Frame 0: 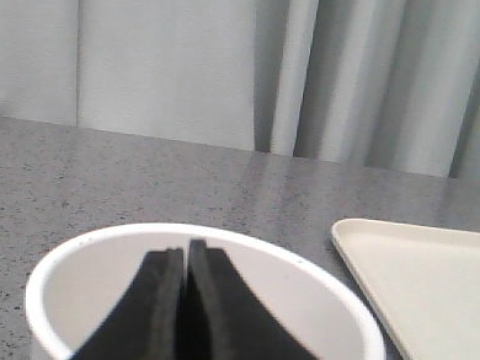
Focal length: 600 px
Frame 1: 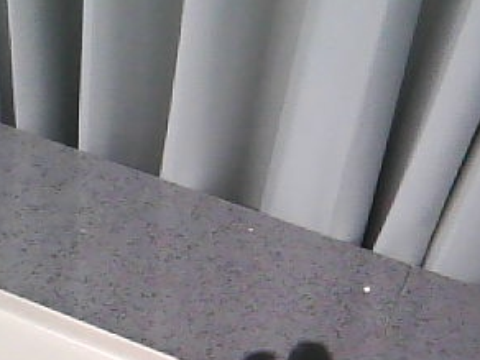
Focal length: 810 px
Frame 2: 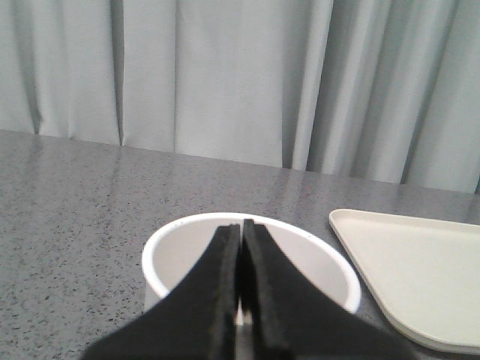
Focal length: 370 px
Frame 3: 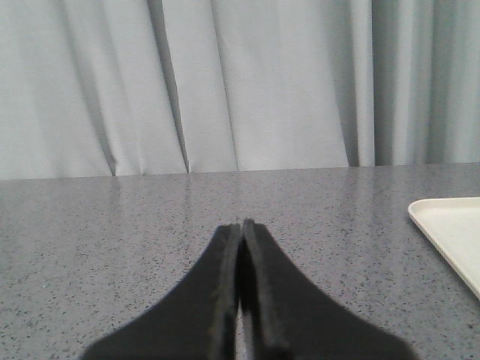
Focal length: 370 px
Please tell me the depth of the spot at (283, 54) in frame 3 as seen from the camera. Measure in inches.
23.1 in.
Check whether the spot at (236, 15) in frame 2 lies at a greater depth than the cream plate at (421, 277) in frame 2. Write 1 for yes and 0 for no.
1
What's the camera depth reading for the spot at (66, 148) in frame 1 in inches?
28.5 in.
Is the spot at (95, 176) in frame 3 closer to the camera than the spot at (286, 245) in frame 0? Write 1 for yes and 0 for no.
0
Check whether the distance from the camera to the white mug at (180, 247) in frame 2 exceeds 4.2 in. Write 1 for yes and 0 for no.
1
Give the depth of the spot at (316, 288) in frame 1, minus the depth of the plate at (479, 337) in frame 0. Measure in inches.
10.1 in.
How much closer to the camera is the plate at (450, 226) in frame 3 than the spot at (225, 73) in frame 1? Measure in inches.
10.8 in.
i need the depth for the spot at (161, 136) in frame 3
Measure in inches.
25.2 in.
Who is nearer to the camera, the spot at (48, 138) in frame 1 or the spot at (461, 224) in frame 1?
The spot at (461, 224) in frame 1.
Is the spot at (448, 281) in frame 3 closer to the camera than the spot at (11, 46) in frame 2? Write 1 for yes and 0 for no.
1
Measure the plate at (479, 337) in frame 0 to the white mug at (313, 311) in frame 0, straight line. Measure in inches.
7.8 in.
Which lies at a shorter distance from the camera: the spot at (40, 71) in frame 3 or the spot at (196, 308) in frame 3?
The spot at (196, 308) in frame 3.
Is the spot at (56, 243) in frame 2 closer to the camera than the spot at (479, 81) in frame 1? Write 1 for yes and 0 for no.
1
